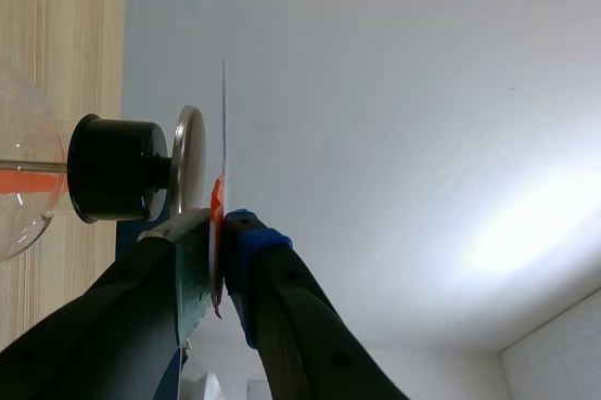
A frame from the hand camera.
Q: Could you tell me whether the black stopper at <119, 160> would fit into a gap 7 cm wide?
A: yes
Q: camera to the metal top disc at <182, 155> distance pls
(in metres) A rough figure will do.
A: 0.14 m
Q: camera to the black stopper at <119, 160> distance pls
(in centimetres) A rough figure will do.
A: 14 cm
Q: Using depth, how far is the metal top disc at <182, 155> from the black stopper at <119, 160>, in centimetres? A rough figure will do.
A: 2 cm
